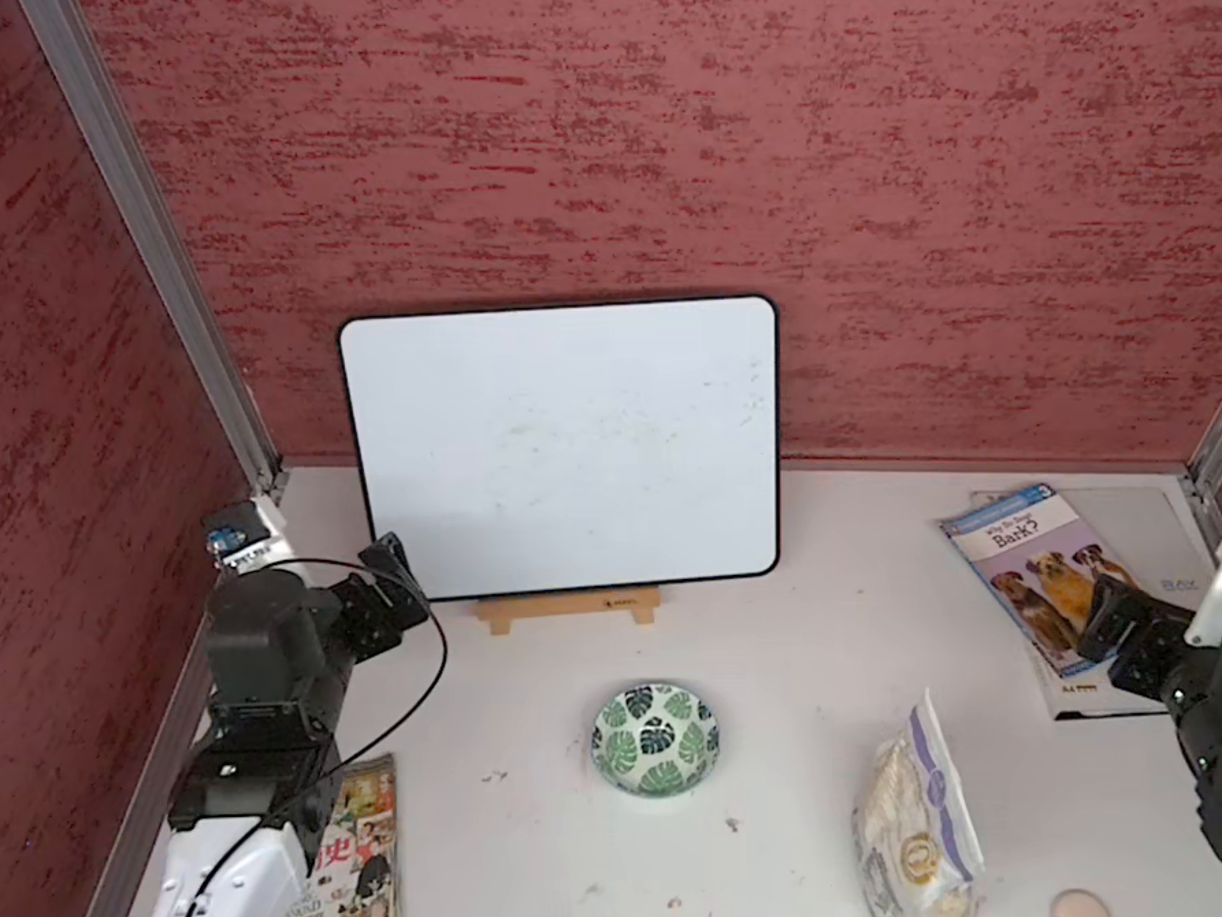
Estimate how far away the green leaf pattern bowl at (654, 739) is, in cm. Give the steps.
Edges: (589, 739), (720, 739)
Actual span: about 12.6 cm
Span in pixels = 720 - 589 = 131 px
Focal length: about 990 px
Depth = focal length * actual span / span in pixels = 990 * 12.6 / 131 = 95.2 cm
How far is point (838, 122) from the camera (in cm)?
92.9
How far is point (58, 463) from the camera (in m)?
0.874
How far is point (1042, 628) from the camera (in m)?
1.044
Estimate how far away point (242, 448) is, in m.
1.228
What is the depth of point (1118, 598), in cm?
71.5
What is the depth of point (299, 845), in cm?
55.9
